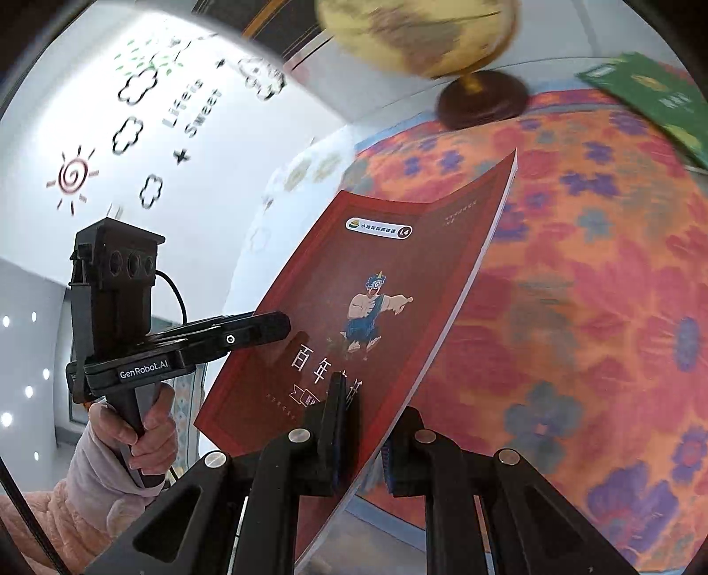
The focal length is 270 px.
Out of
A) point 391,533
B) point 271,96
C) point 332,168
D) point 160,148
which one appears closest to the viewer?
point 391,533

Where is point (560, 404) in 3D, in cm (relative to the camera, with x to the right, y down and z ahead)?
(13.4, 6.0, 13.4)

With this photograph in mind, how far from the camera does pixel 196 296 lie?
121.6cm

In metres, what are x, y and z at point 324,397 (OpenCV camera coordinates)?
(-0.017, 0.046, 0.143)

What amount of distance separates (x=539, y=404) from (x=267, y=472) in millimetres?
168

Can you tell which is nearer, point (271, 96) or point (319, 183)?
point (319, 183)

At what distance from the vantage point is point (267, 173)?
55.89 inches

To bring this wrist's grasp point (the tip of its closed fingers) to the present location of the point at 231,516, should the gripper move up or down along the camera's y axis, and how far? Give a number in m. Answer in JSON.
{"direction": "down", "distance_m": 0.021}

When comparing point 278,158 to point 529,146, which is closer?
point 529,146

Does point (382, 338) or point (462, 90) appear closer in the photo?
point (382, 338)

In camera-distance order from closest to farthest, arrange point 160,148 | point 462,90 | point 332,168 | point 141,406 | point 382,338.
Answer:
1. point 382,338
2. point 141,406
3. point 462,90
4. point 332,168
5. point 160,148

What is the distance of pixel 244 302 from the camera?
1.673 feet

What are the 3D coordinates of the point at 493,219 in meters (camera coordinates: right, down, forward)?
(0.055, -0.038, 0.096)

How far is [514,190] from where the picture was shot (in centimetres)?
19.1

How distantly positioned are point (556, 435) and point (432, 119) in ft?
1.273

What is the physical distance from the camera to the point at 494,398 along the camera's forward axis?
0.548ft

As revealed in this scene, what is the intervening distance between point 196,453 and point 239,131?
195.7 cm

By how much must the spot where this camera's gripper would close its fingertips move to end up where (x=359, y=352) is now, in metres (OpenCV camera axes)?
(0.000, -0.017, 0.005)

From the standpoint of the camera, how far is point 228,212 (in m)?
1.277

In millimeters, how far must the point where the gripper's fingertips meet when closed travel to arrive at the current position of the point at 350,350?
22

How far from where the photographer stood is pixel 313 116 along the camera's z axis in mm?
1611

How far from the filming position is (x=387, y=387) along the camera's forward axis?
0.327 ft

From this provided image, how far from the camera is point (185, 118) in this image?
40.31 inches

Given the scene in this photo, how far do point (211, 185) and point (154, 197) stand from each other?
0.327 meters

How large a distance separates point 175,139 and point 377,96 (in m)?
1.330

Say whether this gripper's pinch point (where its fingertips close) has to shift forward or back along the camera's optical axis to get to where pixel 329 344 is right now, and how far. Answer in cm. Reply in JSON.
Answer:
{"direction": "forward", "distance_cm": 2.9}

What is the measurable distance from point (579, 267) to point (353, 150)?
39.1 centimetres
